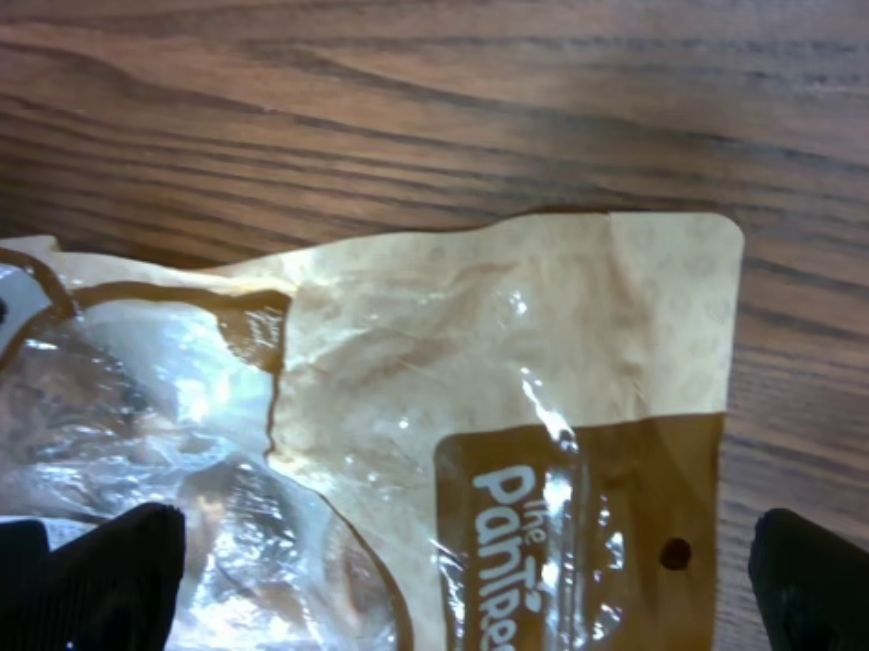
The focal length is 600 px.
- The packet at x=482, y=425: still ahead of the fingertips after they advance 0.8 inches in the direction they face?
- Yes.
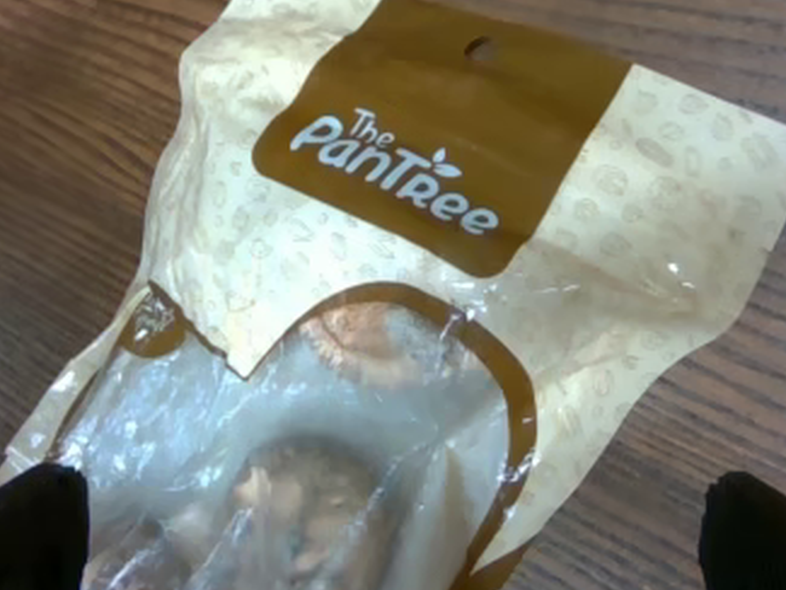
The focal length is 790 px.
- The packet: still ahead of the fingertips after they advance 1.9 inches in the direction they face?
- Yes.
